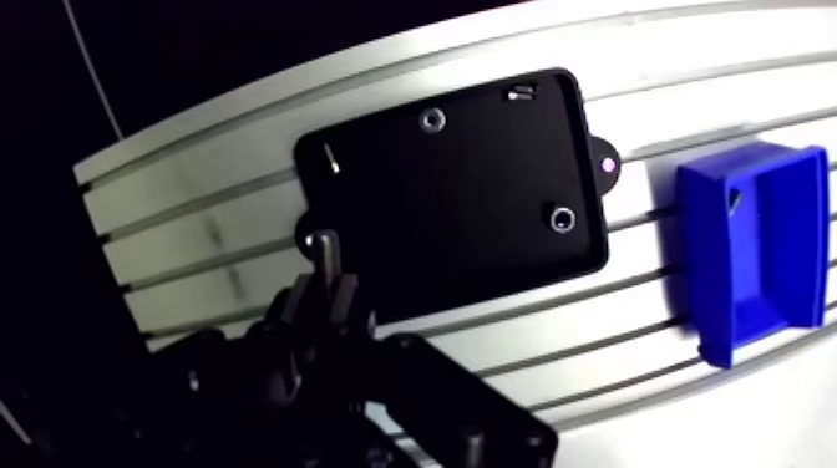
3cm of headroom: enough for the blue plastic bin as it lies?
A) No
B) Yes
A)
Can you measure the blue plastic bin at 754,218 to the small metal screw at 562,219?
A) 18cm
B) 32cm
A)
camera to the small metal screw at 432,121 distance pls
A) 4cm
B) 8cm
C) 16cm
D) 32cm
D)
